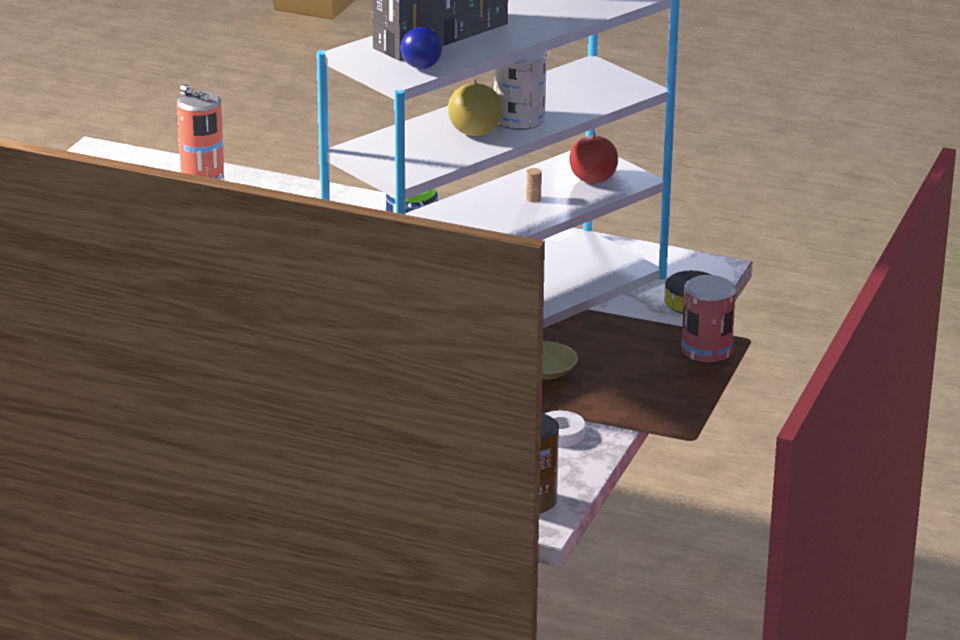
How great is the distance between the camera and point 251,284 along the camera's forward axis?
3.336 meters

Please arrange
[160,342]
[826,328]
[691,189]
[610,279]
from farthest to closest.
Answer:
[691,189], [826,328], [610,279], [160,342]

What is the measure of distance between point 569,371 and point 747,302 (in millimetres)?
1715

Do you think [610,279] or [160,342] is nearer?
[160,342]

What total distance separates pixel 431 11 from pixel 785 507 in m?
0.880

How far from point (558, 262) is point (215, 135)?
559 mm

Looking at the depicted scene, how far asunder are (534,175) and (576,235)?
27.6 centimetres

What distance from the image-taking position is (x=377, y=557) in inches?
136.24

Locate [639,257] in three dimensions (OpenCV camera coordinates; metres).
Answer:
(0.245, -0.096, 4.192)

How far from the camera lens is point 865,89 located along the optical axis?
255.98 inches

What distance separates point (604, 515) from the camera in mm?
4884

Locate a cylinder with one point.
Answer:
(533, 185)

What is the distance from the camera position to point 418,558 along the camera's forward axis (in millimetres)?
3436

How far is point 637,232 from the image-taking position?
584.6 cm

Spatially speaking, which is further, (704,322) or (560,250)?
(560,250)

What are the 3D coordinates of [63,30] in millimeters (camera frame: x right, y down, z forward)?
(-1036, -720, 6776)

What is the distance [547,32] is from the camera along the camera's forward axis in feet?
12.546

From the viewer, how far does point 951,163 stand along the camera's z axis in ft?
13.119
